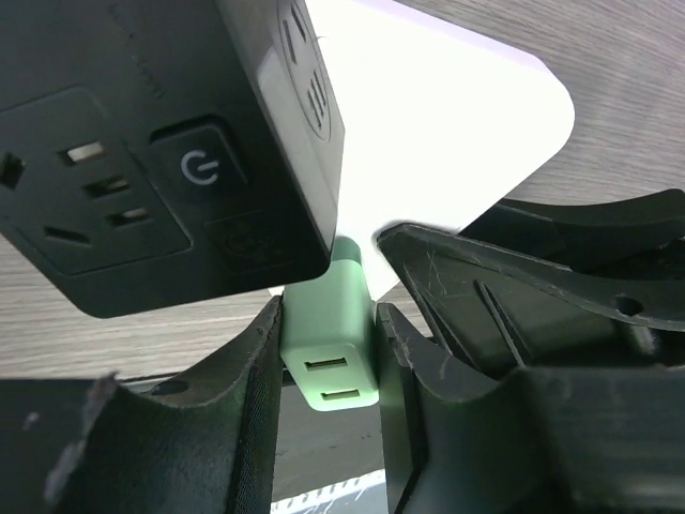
Depth-wise, of the pale green plug at (x=329, y=343) and the point at (x=234, y=298), the nearer is the pale green plug at (x=329, y=343).
The vector from the pale green plug at (x=329, y=343) to the point at (x=419, y=437) has a length of 0.047 m.
The point at (x=336, y=58) is at a depth of 0.116 m.
